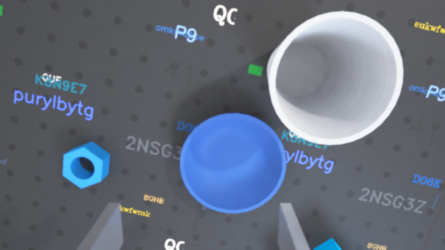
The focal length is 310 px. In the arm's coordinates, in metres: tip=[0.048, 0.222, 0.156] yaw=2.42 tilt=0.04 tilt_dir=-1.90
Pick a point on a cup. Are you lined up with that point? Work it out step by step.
Cup: at (335, 78)
Going straight down, the gripper lands at: (212, 141)
Error right in the picture ≈ 0.092 m
Error up in the picture ≈ 0.056 m
Picture right, in the arm's axes = (cos(yaw), sin(yaw)) = (cos(2.42), sin(2.42)) = (-0.751, 0.661)
Picture up, in the arm's axes = (-sin(yaw), cos(yaw)) = (-0.661, -0.751)
Move = error right × picture right + error up × picture up = 0.092 × (-0.751, 0.661) + 0.056 × (-0.661, -0.751) = (-0.106, 0.019) m
Goal = tip + move = (0.048, 0.222) + (-0.106, 0.019) = (-0.058, 0.241) m
Distance to move = √((-0.106)² + 0.019²) = 0.108 m
Lined up (within 0.02 m)? 0.108 ≥ 0.02, so no
